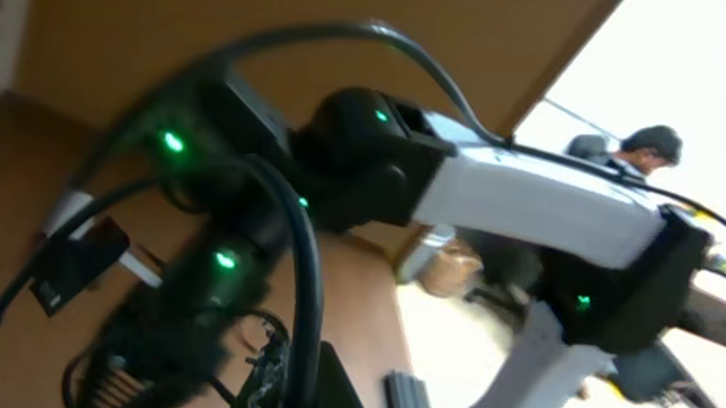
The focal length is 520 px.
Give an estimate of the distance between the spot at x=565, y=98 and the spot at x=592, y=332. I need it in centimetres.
Just about 277.8 centimetres.
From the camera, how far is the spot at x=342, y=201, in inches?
Somewhere near 11.3 inches.
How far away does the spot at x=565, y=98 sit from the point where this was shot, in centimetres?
It's roughly 294.7 centimetres from the lens.
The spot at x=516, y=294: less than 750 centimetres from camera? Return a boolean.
true
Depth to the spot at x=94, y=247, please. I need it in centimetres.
28.3 centimetres, roughly.
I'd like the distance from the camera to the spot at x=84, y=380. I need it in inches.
It's about 10.7 inches away.
